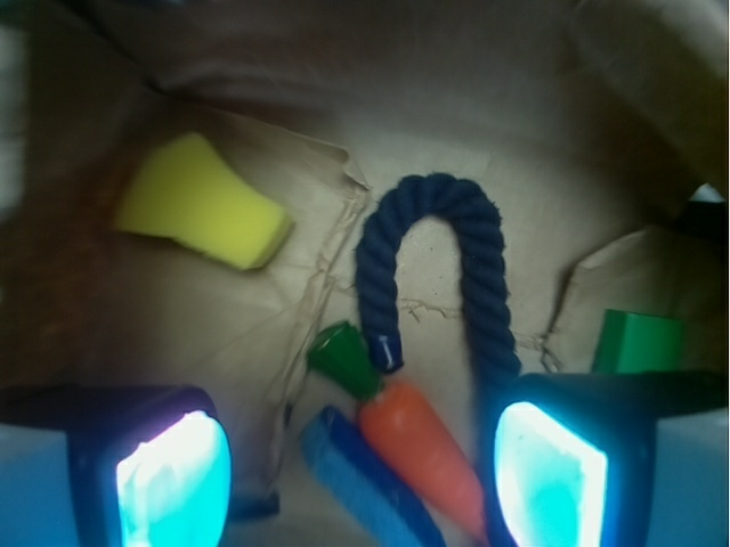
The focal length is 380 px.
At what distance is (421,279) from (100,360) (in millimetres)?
144

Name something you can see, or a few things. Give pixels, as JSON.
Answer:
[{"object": "blue rope", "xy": [483, 268]}]

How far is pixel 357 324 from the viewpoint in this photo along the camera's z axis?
16.2cm

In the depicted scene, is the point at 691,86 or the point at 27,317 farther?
the point at 27,317

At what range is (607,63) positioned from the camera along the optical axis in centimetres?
11.1

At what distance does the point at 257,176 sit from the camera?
16.0cm

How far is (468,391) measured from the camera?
0.540 ft

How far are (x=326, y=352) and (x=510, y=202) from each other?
0.337 ft

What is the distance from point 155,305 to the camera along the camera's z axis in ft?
0.521

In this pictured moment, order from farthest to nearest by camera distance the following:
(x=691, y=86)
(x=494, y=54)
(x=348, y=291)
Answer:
(x=348, y=291) → (x=494, y=54) → (x=691, y=86)

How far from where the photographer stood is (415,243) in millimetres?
164

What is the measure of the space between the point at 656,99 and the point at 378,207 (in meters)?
0.101

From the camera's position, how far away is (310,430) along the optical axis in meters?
0.154

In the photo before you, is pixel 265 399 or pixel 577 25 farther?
pixel 265 399

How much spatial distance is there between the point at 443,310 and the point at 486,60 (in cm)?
9.9

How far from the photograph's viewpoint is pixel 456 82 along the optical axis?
14.4cm

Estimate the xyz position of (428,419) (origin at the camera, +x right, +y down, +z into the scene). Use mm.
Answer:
(32, 55, 146)

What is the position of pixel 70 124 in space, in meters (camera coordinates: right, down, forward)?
(-0.090, -0.050, 0.115)
